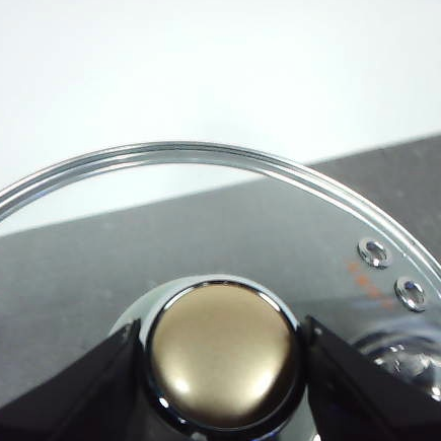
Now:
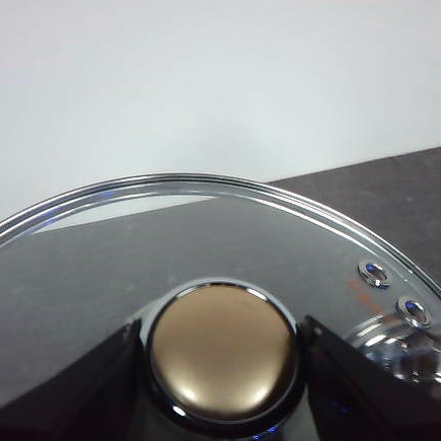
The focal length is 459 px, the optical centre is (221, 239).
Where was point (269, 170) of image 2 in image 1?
hidden
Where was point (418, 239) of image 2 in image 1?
hidden
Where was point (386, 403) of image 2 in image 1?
on the gripper
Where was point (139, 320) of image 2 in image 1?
on the gripper
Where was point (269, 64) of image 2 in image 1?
[248, 53]
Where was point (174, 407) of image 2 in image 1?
moved
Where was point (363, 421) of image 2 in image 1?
on the gripper
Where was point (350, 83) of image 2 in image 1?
[335, 72]
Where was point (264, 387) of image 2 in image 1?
moved
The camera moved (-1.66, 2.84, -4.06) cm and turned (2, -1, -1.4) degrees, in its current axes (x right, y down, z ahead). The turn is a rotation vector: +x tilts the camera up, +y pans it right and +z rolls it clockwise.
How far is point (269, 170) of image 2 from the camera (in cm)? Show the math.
Same point in image 1: hidden, so can't triangulate
Depth by eye ≈ 85.5 cm
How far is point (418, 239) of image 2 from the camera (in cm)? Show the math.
Same point in image 1: hidden, so can't triangulate
Depth by eye ≈ 69.0 cm
